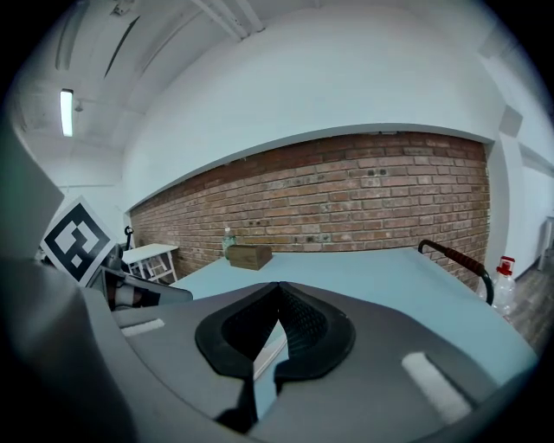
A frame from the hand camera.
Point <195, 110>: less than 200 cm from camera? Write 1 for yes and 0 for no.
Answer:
1
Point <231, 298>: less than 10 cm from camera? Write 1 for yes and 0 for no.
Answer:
1
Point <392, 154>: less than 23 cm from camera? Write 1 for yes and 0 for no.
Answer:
0
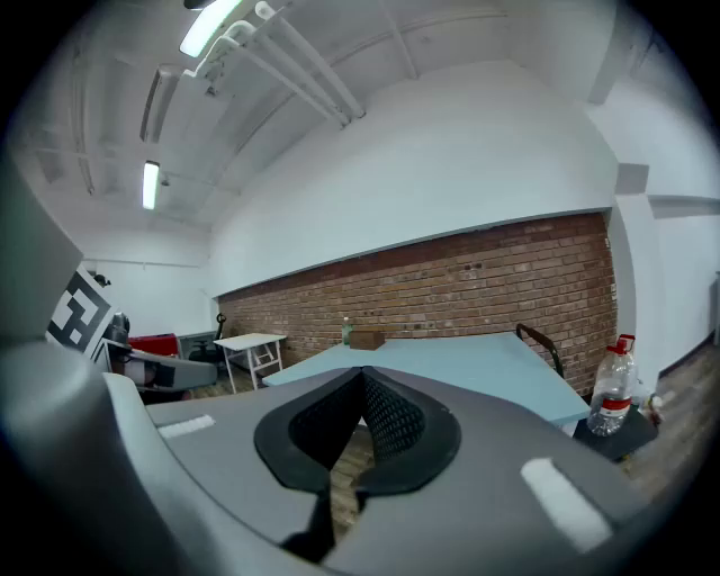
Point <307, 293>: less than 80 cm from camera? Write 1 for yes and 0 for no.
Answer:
0
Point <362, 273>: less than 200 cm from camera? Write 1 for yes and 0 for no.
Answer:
1
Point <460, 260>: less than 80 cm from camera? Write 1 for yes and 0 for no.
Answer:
0
